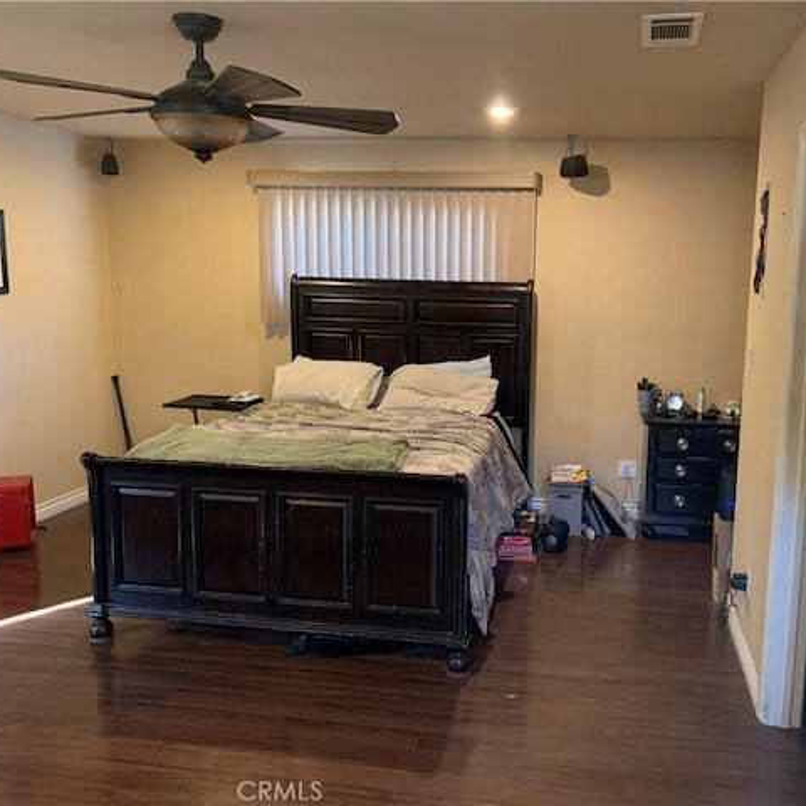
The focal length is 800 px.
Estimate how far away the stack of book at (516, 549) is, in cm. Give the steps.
Endpoints: (496, 548), (534, 548)
Physical size ≈ 21.6 cm
Apparent size = 534 - 496 = 38 px
Depth = focal length × physical size / apparent size = 800 × 21.6 / 38 = 454.7 cm
